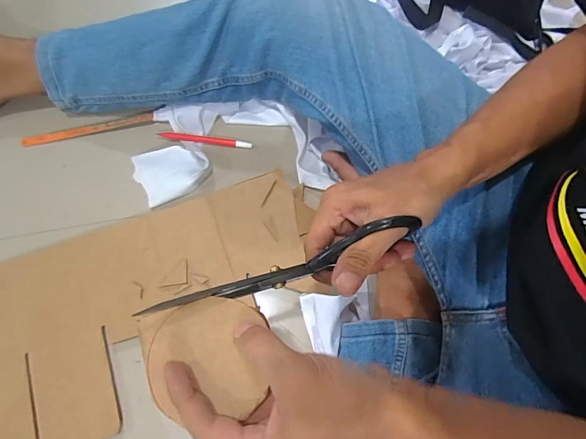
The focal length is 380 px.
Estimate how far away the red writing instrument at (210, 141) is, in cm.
53.8
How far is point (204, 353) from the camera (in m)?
0.256
